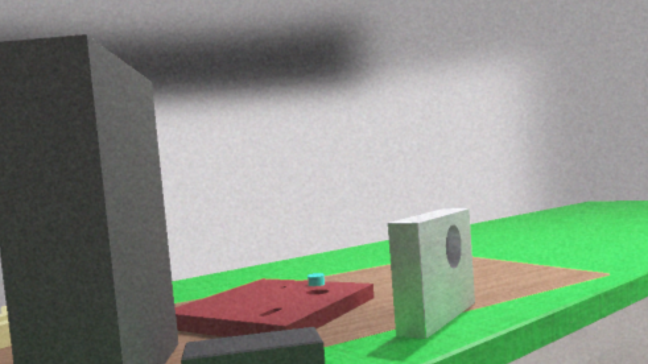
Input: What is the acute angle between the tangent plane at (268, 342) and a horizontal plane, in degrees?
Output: Around 2°.
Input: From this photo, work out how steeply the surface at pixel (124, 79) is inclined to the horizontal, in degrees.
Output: Around 90°.
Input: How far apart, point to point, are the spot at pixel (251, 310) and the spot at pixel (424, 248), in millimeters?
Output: Around 178 mm.
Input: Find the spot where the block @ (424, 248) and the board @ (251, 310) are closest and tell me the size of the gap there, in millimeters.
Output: Around 76 mm.
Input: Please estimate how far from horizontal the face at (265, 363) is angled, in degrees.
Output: Around 90°.
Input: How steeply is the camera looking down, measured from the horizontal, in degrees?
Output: Around 0°.
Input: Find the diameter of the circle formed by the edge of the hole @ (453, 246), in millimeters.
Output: Around 40 mm.
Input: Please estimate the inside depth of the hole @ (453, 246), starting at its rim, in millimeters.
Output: Around 13 mm.
